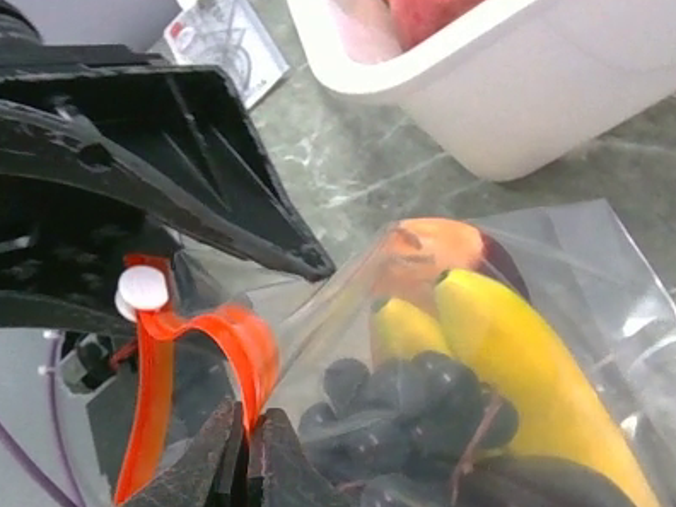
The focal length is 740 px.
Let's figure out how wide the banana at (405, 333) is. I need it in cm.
2.3
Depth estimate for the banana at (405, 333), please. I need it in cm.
25.4
